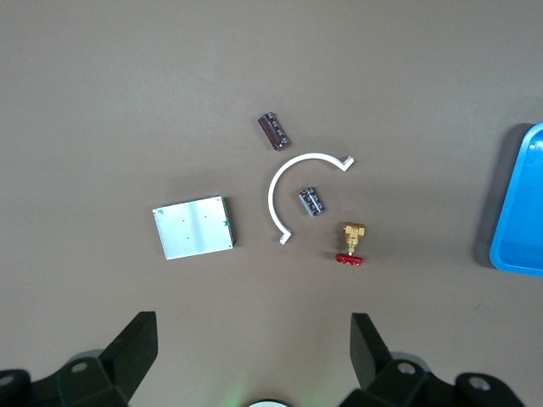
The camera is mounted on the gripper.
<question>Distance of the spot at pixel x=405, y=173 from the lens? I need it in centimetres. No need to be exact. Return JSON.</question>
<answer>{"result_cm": 59}</answer>
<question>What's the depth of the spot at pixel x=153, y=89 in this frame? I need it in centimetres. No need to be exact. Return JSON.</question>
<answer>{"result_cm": 58}</answer>
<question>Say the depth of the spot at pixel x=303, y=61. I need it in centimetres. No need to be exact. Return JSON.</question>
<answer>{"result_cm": 56}</answer>
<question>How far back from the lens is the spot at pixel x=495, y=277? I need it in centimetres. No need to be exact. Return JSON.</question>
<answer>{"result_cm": 62}</answer>
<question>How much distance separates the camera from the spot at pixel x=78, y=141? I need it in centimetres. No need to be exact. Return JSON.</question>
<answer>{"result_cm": 61}</answer>
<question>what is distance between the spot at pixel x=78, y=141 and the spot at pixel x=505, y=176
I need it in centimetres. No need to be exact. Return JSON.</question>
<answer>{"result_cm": 78}</answer>
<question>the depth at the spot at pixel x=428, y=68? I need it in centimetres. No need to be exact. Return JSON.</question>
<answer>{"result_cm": 55}</answer>
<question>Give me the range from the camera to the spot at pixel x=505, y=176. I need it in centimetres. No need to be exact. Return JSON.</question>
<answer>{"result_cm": 58}</answer>
